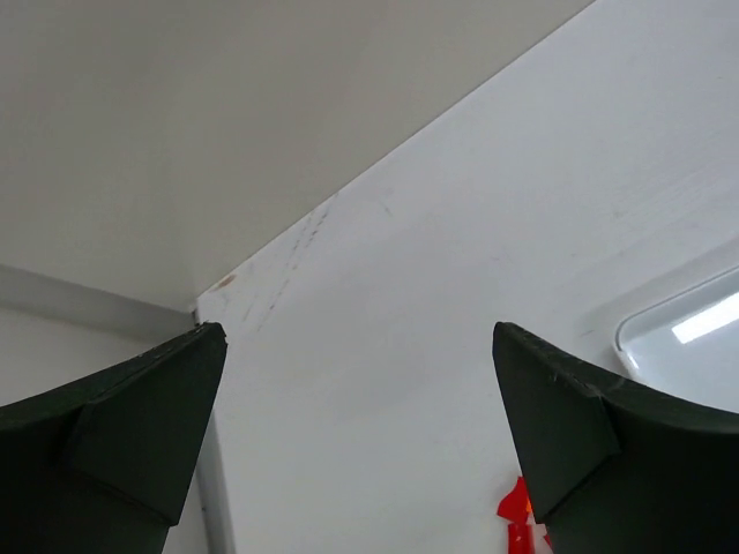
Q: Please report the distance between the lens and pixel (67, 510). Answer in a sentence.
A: Pixel (67, 510) is at a depth of 0.076 m.
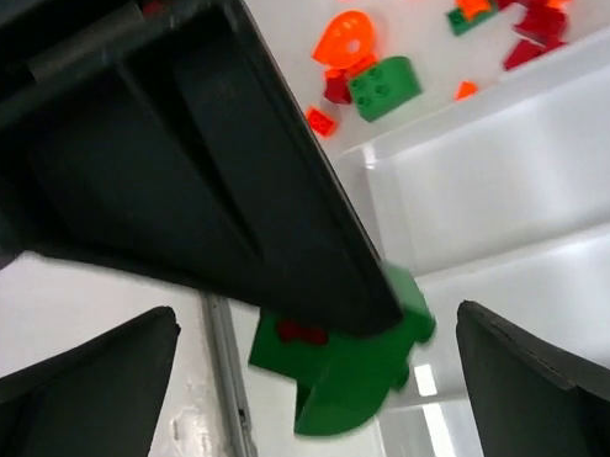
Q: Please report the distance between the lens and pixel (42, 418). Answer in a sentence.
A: Pixel (42, 418) is at a depth of 0.082 m.
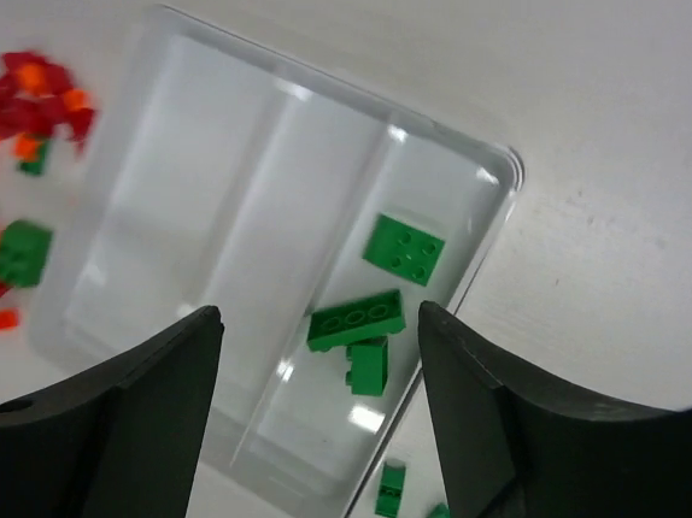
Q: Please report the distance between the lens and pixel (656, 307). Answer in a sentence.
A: Pixel (656, 307) is at a depth of 0.302 m.
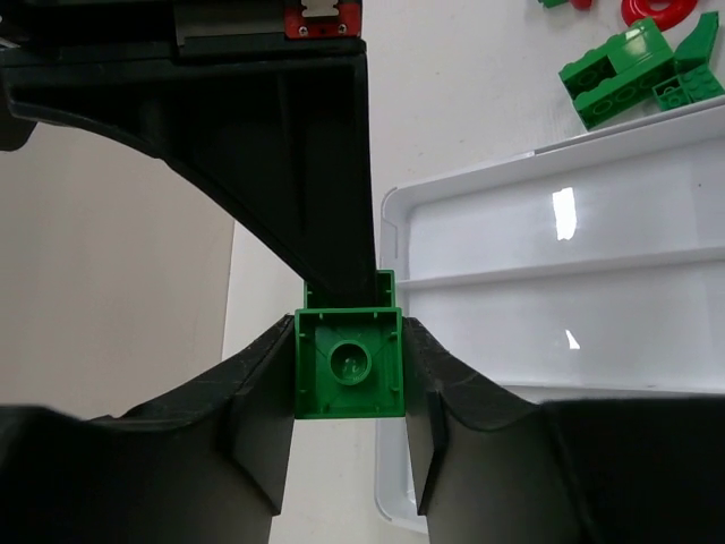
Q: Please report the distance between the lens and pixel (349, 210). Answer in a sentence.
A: Pixel (349, 210) is at a depth of 0.140 m.
